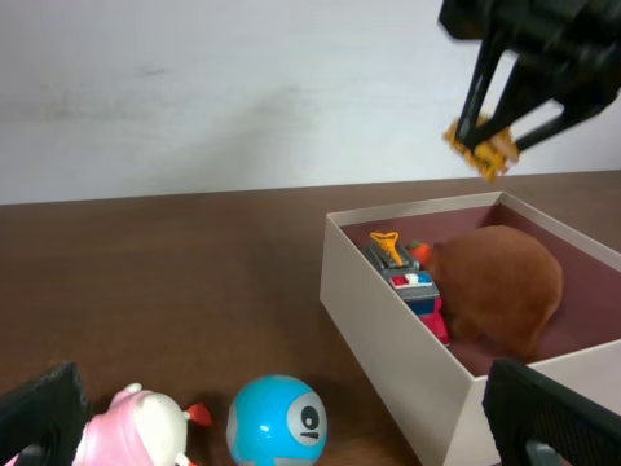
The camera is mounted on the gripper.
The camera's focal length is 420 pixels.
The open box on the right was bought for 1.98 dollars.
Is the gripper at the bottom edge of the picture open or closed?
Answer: The gripper is open, with its two black fingers spread wide apart.
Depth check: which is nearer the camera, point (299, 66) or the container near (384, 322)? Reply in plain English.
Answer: That's the container near (384, 322).
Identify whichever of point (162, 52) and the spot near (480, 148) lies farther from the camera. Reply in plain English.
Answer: Point (162, 52) is further away.
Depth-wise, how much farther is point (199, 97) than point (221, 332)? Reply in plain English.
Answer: The gap is 193mm.
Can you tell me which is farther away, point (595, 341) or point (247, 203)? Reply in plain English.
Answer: Point (247, 203) is the more distant one.
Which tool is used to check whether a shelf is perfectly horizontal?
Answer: A spirit level
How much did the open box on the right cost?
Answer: The open box cost 1.98 dollars.
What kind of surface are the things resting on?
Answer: A dark brown wooden tabletop
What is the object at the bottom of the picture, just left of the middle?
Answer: A round blue toy with one eye
